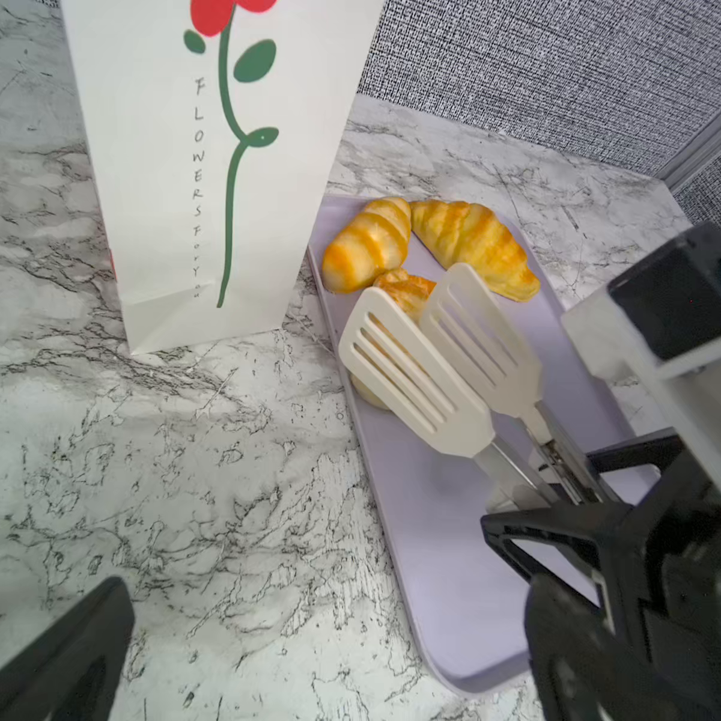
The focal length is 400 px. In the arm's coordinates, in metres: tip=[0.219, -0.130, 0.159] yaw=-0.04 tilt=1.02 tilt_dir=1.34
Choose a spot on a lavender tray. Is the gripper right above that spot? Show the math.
Lavender tray: at (449, 562)
Where the gripper would land: (233, 612)
Error right in the image ≈ 0.140 m
Error up in the image ≈ 0.028 m
Image right, in the arm's axes = (cos(yaw), sin(yaw)) = (cos(-0.04), sin(-0.04)) = (0.999, -0.040)
Image up, in the arm's axes = (-sin(yaw), cos(yaw)) = (0.040, 0.999)
Move = error right × image right + error up × image up = 0.140 × (0.999, -0.040) + 0.028 × (0.040, 0.999) = (0.141, 0.022) m
Target = tip + move = (0.219, -0.130) + (0.141, 0.022) = (0.360, -0.108) m
Distance to move = √(0.141² + 0.022²) = 0.143 m
Lined up (within 0.02 m)? 0.143 ≥ 0.02, so no
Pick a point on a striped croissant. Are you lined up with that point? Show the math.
Striped croissant: at (368, 250)
Where the gripper would land: (233, 612)
Error right in the image ≈ 0.080 m
Error up in the image ≈ 0.246 m
Image right, in the arm's axes = (cos(yaw), sin(yaw)) = (cos(-0.04), sin(-0.04)) = (0.999, -0.040)
Image up, in the arm's axes = (-sin(yaw), cos(yaw)) = (0.040, 0.999)
Move = error right × image right + error up × image up = 0.080 × (0.999, -0.040) + 0.246 × (0.040, 0.999) = (0.090, 0.243) m
Target = tip + move = (0.219, -0.130) + (0.090, 0.243) = (0.309, 0.113) m
Distance to move = √(0.090² + 0.243²) = 0.259 m
Lined up (within 0.02 m)? 0.259 ≥ 0.02, so no
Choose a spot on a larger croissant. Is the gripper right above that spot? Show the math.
Larger croissant: at (473, 244)
Where the gripper would land: (233, 612)
Error right in the image ≈ 0.185 m
Error up in the image ≈ 0.279 m
Image right, in the arm's axes = (cos(yaw), sin(yaw)) = (cos(-0.04), sin(-0.04)) = (0.999, -0.040)
Image up, in the arm's axes = (-sin(yaw), cos(yaw)) = (0.040, 0.999)
Move = error right × image right + error up × image up = 0.185 × (0.999, -0.040) + 0.279 × (0.040, 0.999) = (0.196, 0.271) m
Target = tip + move = (0.219, -0.130) + (0.196, 0.271) = (0.415, 0.141) m
Distance to move = √(0.196² + 0.271²) = 0.334 m
Lined up (within 0.02 m)? 0.334 ≥ 0.02, so no
